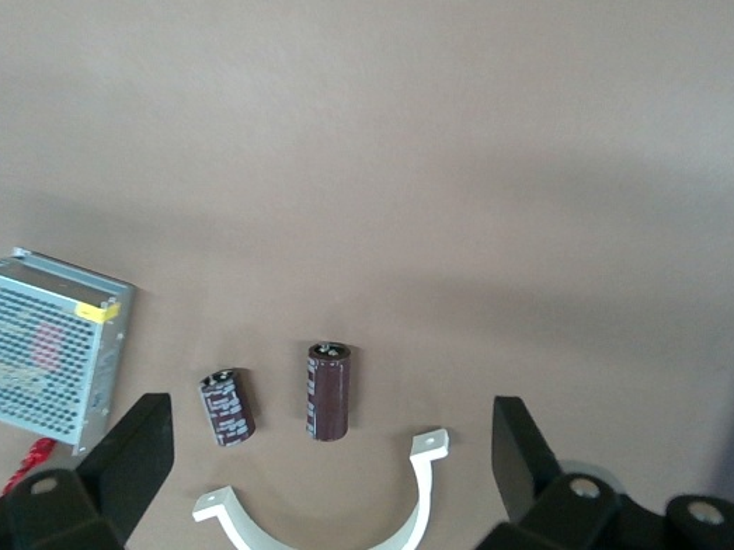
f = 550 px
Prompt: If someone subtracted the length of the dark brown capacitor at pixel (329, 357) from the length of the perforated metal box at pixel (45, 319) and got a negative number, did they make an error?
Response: yes

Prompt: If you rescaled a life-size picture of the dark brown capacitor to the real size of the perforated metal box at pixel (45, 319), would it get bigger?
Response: yes

